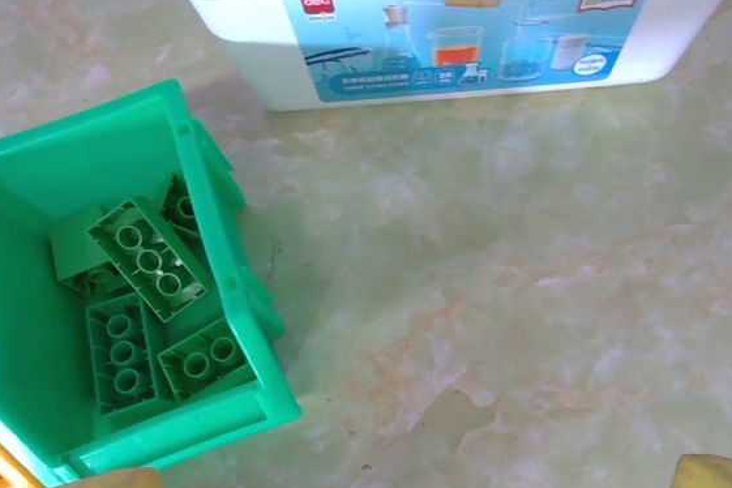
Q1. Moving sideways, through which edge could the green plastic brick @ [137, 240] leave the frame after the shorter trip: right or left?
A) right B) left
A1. B)

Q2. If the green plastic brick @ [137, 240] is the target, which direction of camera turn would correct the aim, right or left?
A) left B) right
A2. A)

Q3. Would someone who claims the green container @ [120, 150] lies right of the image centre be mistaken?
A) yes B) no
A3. A)

